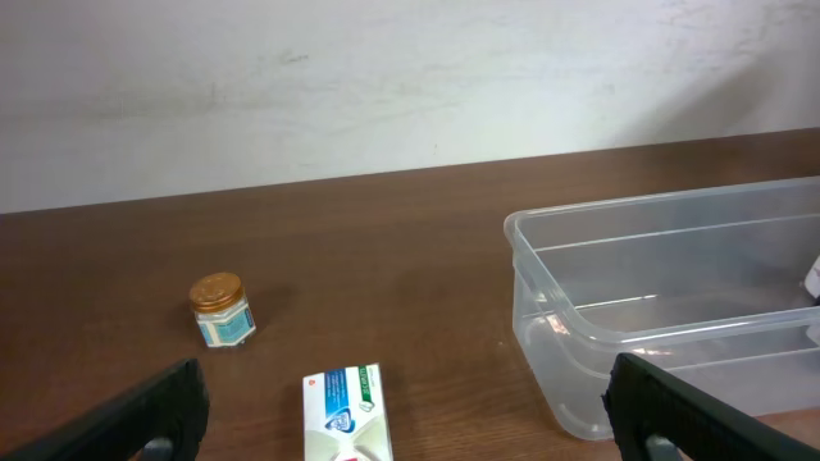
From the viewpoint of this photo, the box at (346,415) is 249 mm away.
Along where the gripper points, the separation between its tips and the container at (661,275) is 225 mm.
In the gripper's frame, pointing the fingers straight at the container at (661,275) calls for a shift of 210 mm right and 114 mm down.
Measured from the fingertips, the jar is 267 mm away.
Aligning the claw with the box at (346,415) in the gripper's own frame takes 39 mm left and 137 mm down.
